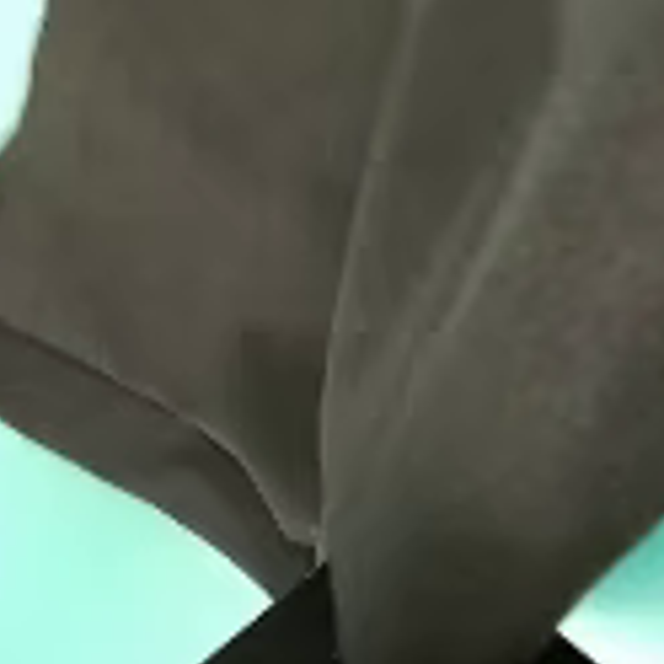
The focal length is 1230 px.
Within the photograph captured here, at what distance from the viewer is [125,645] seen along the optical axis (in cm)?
38.2

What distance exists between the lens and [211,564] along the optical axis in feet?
1.21

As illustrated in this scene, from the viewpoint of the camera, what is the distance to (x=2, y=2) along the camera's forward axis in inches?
15.12

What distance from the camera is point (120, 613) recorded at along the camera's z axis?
15.06 inches

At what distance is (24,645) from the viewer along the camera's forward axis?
0.40 m

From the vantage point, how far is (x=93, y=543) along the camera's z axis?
0.39 meters

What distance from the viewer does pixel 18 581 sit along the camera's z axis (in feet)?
1.31

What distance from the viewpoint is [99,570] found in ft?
1.27

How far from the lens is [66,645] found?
1.283 feet
